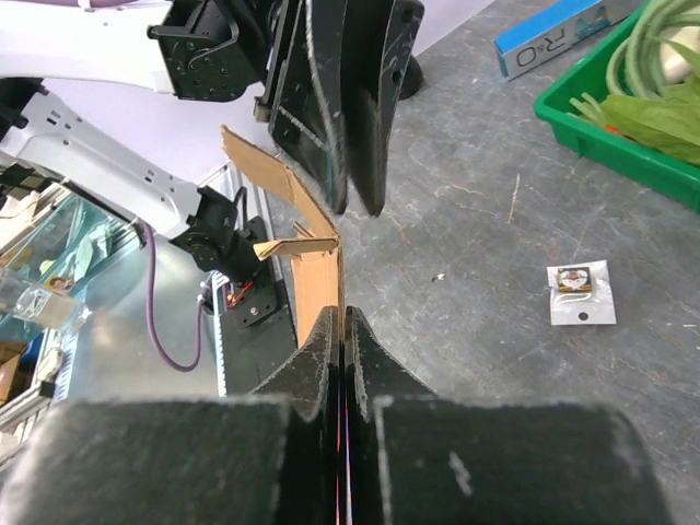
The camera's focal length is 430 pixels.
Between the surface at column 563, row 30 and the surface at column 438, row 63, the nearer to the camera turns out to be the surface at column 563, row 30.
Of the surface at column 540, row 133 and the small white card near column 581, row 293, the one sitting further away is the surface at column 540, row 133.
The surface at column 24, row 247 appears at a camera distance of 1181 millimetres.
